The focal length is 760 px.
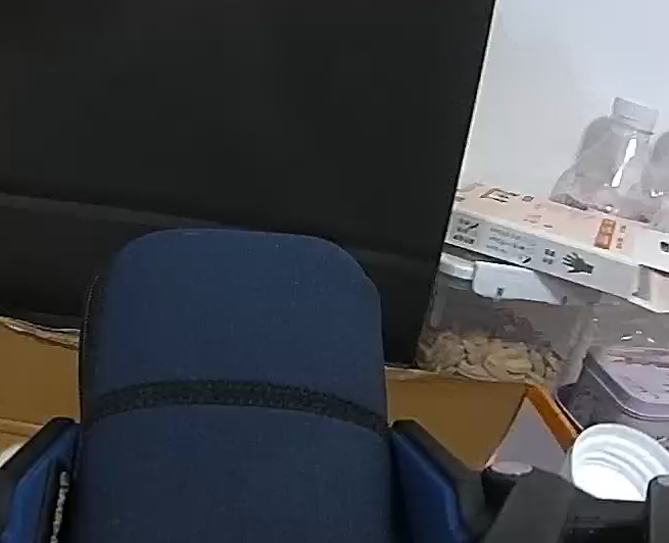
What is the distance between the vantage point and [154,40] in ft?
1.125

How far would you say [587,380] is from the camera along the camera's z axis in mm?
481

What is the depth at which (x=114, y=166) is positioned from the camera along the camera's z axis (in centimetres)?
36.1

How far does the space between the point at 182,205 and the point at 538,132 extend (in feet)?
0.864

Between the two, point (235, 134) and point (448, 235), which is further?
point (448, 235)

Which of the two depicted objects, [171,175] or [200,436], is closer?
[200,436]

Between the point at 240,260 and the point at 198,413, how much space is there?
1.72 inches

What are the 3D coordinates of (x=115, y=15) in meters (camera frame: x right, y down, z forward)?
(-0.102, -0.122, 0.336)

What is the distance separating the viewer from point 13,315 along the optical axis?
1.221ft

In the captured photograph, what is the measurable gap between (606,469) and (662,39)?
420 millimetres

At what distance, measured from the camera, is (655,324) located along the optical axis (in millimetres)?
520

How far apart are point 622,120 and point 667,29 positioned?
0.086m

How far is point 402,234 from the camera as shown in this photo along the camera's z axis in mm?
387

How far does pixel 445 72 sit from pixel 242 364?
25.4 centimetres

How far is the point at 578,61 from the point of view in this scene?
0.493 metres

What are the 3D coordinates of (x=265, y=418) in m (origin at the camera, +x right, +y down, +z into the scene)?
(-0.012, 0.026, 0.132)

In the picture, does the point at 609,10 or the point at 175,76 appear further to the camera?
the point at 609,10

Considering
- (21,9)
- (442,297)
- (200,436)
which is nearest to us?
(200,436)

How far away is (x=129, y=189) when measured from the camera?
1.200 ft

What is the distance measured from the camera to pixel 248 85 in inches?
14.00

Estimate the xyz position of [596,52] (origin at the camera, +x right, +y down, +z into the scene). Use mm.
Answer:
(185, -148, 492)

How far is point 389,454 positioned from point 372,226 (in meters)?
0.252

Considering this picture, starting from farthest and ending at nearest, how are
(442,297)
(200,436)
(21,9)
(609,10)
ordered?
(609,10)
(442,297)
(21,9)
(200,436)
